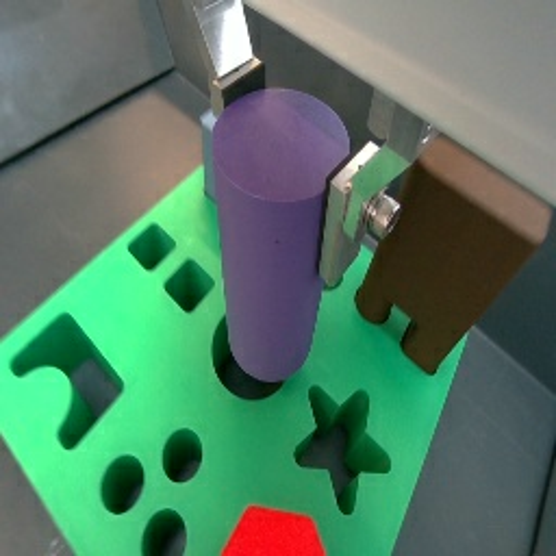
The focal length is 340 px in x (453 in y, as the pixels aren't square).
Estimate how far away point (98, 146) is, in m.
0.362
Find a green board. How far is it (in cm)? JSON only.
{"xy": [157, 446], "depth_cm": 18.7}
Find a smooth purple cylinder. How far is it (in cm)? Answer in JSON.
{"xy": [276, 150], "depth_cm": 12.8}
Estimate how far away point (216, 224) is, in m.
0.264
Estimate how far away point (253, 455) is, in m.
0.191
